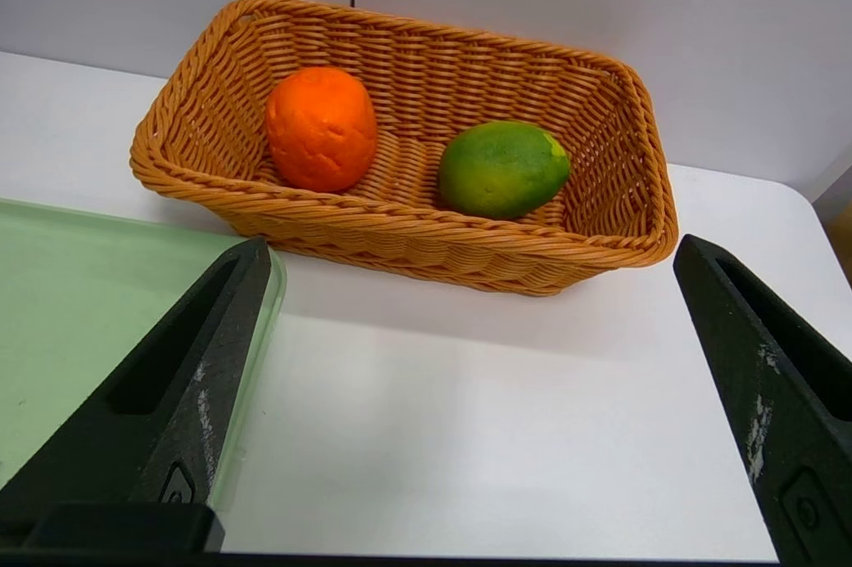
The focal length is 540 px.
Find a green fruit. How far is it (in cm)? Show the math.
Position in the image: (501, 168)
Endpoints: (439, 170), (569, 170)
Size in the image = 569 - 439 = 130 px
Actual size ≈ 8.3 cm
Depth = focal length * actual size / size in the image = 540 * 8.3 / 130 = 34.5 cm
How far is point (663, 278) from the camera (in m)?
0.398
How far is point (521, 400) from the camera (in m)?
0.319
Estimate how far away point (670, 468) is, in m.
0.304
